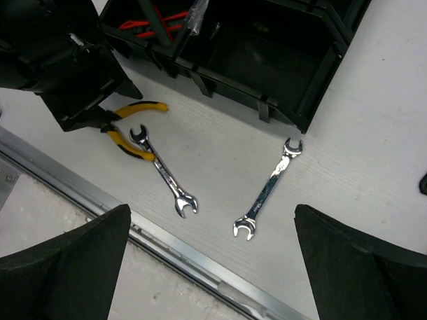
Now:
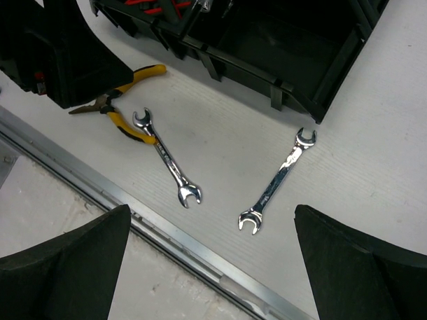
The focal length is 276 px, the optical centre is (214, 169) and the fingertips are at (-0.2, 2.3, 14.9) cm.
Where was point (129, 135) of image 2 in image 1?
[129, 152]
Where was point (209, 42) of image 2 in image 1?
[199, 62]
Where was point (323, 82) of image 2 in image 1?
[305, 95]
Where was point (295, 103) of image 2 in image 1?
[280, 115]
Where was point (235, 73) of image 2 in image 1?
[225, 89]
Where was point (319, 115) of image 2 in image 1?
[304, 126]
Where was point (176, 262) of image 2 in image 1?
[175, 270]
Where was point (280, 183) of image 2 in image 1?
[271, 191]
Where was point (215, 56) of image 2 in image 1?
[205, 75]
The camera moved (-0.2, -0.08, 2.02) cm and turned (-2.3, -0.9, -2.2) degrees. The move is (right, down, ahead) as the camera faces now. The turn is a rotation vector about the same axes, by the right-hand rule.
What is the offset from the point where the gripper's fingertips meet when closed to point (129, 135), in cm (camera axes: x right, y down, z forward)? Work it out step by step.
Same point in image 1: (129, 152)
Lens distortion: small
With the camera's turn undone = (129, 152) rotated by (2.3, 0.9, 2.2) degrees = (134, 138)
Disparity in x = 134 - 129 = 5 px, too small to triangulate
Depth ≈ 36.9 cm
Right of the camera = (x - centre x) · depth / focal length = (129 - 214) · 36.9 / 276 = -11.4 cm
Down from the camera = (y - centre y) · depth / focal length = (135 - 169) · 36.9 / 276 = -4.5 cm
Offset = (right, down, depth) - fingertips = (-11.4, -4.5, 36.9) - (-0.2, 2.3, 14.9) = (-11.2, -6.8, 22.0) cm
Between the fingers? no
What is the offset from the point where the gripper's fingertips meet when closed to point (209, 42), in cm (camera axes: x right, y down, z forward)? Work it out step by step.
Same point in image 1: (199, 62)
Lens distortion: small
With the camera's turn undone = (199, 62) rotated by (2.3, 0.9, 2.2) degrees = (208, 49)
Disparity in y = 49 - 42 = 7 px, too small to triangulate
Depth ≈ 34.6 cm
Right of the camera = (x - centre x) · depth / focal length = (209 - 214) · 34.6 / 276 = -0.6 cm
Down from the camera = (y - centre y) · depth / focal length = (42 - 169) · 34.6 / 276 = -15.9 cm
Offset = (right, down, depth) - fingertips = (-0.6, -15.9, 34.6) - (-0.2, 2.3, 14.9) = (-0.4, -18.2, 19.7) cm
Between the fingers? no
